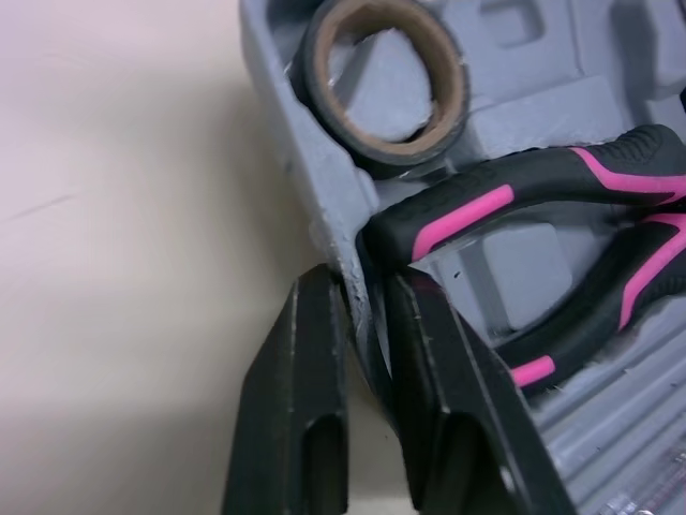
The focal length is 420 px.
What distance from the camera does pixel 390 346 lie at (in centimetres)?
8.3

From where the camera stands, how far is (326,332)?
0.224ft

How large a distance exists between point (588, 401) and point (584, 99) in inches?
3.37

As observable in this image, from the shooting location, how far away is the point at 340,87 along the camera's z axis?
0.096 meters

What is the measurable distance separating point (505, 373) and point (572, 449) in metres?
0.057

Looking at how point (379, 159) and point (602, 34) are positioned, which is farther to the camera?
point (602, 34)

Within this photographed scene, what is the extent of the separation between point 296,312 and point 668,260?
10.5 cm

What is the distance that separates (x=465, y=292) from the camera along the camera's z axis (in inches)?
4.27

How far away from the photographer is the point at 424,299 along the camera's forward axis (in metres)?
0.076

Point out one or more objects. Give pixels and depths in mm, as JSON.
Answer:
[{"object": "tool case", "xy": [515, 263], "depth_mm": 110}]

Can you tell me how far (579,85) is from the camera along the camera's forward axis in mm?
122

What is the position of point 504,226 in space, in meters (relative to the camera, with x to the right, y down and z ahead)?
(0.042, -0.008, 0.110)

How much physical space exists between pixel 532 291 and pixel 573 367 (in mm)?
21

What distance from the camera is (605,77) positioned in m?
0.129

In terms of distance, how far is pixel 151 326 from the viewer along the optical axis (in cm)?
10.3

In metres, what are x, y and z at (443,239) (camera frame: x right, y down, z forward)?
(0.021, -0.004, 0.089)
